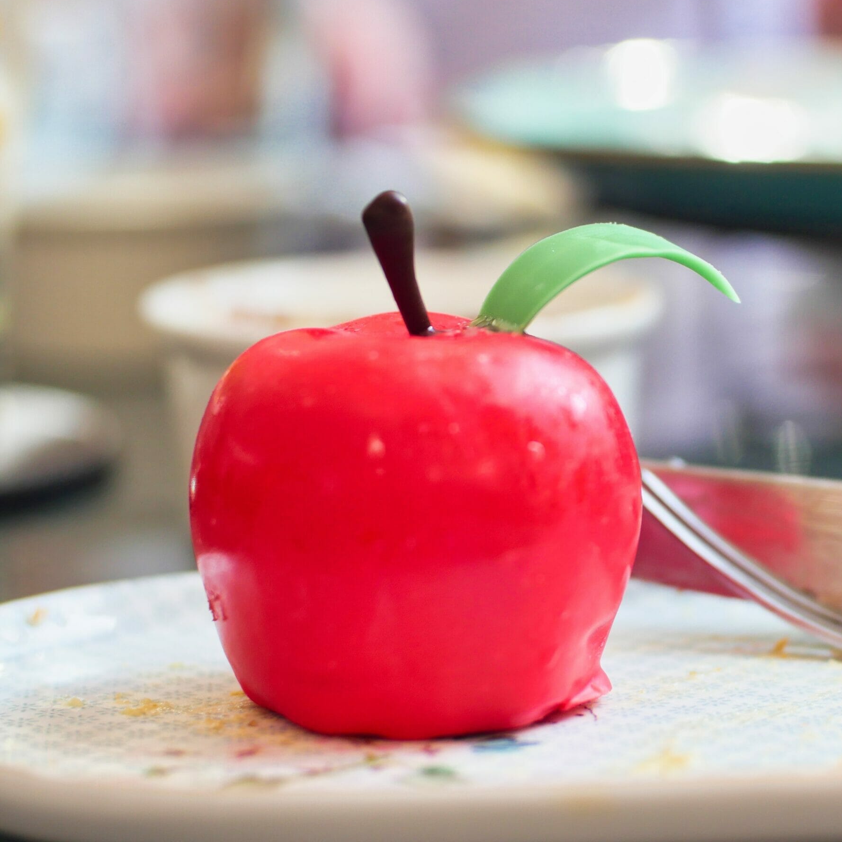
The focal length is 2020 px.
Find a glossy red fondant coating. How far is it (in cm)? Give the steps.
Location: (412, 527)
Edges: (191, 487), (631, 563)
Span in pixels = √((631 - 191)² + (563 - 487)²) = 447 px
Actual span ≈ 5.2 cm
Depth = focal length × actual span / span in pixels = 2020 × 5.2 / 447 = 23.5 cm
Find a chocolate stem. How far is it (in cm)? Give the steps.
Location: (398, 256)
Edges: (381, 193), (420, 335)
Span in pixels = √((420 - 381)² + (335 - 193)²) = 147 px
Actual span ≈ 1.8 cm
Depth = focal length × actual span / span in pixels = 2020 × 1.8 / 147 = 24.7 cm
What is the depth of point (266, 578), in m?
0.239
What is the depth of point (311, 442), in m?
0.236
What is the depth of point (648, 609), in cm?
29.7
